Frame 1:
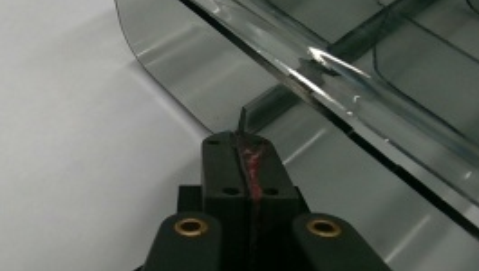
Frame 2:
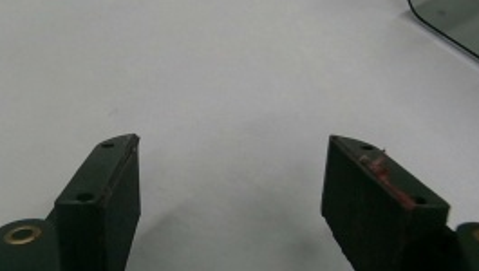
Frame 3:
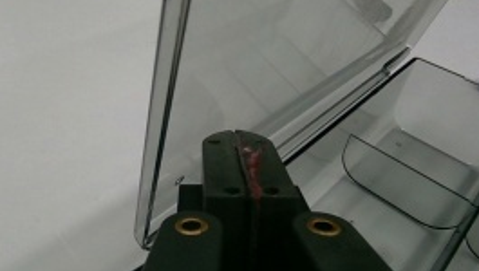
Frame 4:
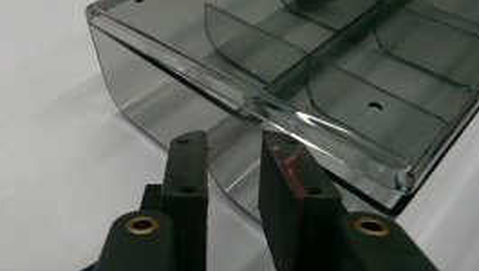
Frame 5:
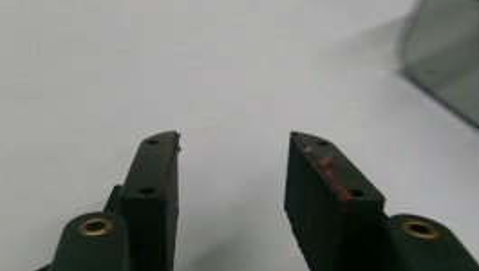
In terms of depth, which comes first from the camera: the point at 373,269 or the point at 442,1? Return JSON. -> {"result": "point at 373,269"}
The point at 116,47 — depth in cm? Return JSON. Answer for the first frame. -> {"result_cm": 15}
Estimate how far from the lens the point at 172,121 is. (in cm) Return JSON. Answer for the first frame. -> {"result_cm": 13}
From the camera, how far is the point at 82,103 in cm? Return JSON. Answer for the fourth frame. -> {"result_cm": 18}
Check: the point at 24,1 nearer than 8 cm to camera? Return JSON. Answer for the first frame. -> {"result": false}
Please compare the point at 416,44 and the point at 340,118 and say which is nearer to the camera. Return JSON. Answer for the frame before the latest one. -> {"result": "point at 340,118"}
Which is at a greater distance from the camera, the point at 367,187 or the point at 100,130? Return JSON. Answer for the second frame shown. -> {"result": "point at 100,130"}
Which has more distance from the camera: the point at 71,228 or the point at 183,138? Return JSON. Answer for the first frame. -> {"result": "point at 183,138"}
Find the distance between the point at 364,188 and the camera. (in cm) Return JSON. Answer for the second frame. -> {"result_cm": 8}
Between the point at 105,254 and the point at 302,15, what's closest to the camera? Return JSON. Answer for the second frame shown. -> {"result": "point at 105,254"}
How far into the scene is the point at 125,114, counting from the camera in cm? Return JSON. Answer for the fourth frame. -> {"result_cm": 17}
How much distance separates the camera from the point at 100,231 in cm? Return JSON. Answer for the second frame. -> {"result_cm": 7}
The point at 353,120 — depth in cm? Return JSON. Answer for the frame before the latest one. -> {"result_cm": 17}
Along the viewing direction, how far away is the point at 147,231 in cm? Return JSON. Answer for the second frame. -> {"result_cm": 11}
